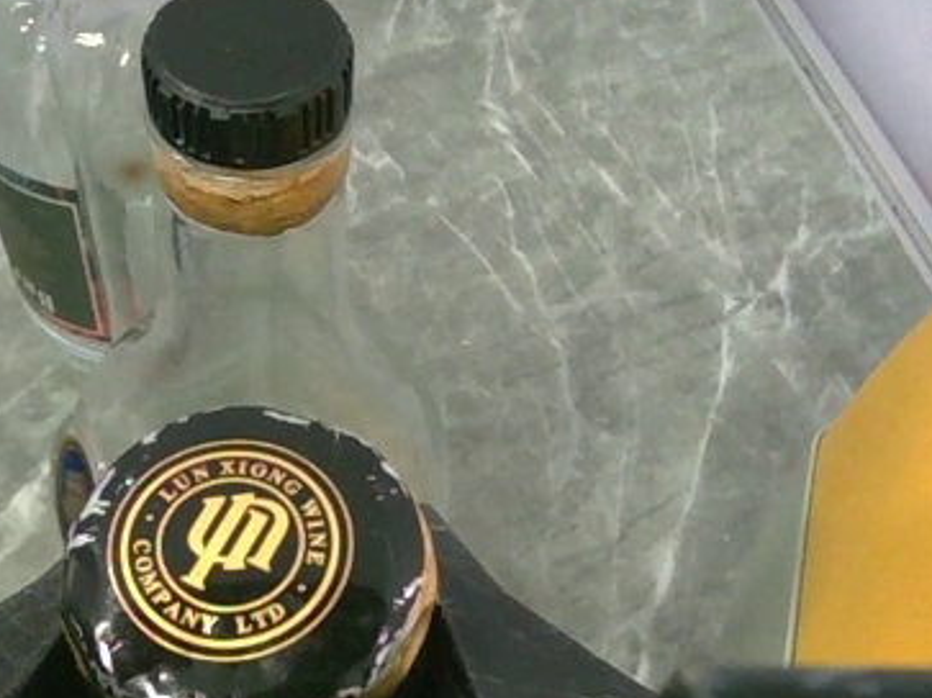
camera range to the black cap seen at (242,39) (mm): 147
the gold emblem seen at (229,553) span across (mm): 22
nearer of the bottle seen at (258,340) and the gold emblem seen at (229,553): gold emblem
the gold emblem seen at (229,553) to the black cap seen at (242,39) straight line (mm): 78
